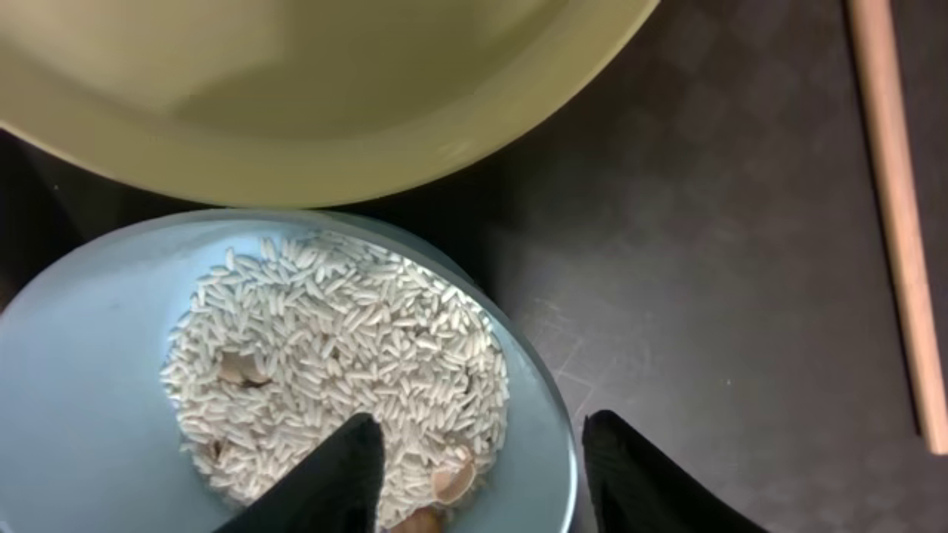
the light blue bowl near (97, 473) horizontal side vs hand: left
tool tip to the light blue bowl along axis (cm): 1.0
